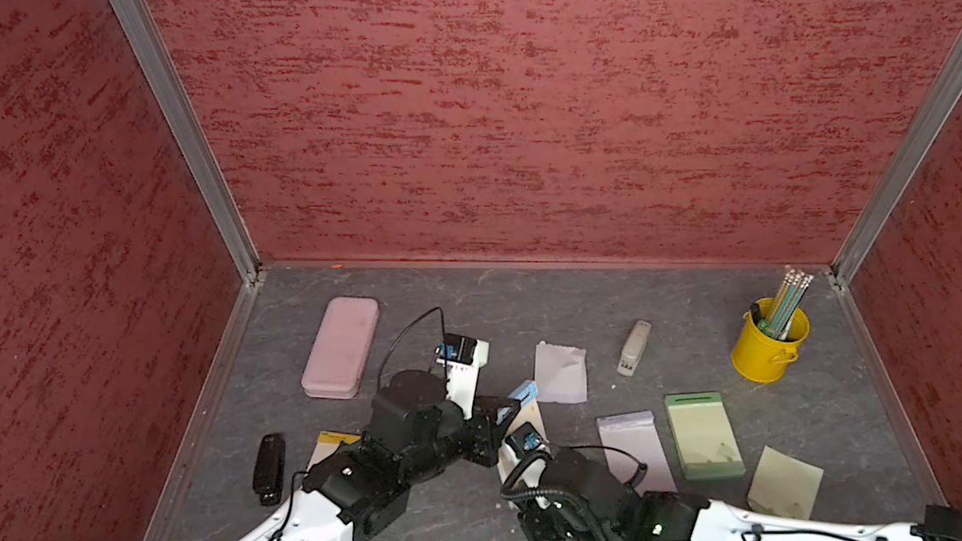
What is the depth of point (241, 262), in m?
1.236
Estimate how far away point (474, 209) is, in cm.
115.8
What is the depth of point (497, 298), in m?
1.185
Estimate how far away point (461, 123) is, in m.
1.018
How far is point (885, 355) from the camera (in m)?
1.149
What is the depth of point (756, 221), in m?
1.180
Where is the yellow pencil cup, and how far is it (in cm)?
(759, 357), 101.8 cm
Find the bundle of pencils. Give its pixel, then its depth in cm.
(793, 285), 97.9 cm
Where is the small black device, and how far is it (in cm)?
(272, 451), 94.1 cm
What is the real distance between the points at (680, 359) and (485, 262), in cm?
43.4
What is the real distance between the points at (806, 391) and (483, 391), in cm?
54.9
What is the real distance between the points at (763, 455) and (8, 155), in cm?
106.5
